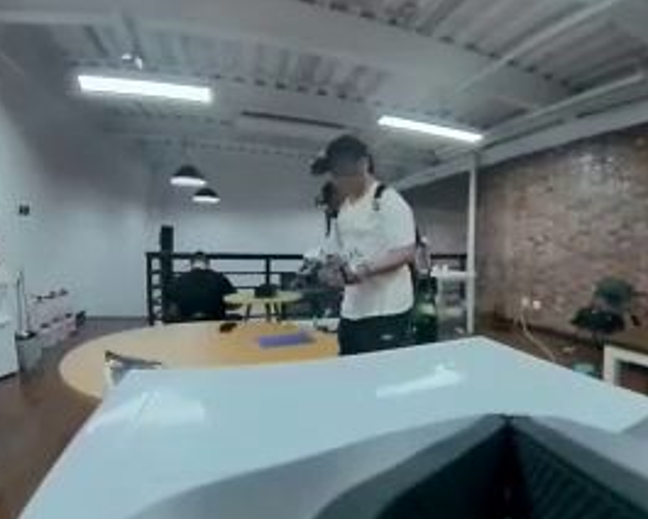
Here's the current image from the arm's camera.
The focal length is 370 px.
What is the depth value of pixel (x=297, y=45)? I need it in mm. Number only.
2553
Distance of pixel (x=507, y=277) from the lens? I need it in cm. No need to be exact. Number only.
408
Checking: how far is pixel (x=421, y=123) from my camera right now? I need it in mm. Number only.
3325
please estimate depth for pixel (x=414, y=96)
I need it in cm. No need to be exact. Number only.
393
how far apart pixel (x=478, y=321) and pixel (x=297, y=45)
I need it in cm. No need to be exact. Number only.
353
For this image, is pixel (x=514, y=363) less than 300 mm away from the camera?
No.
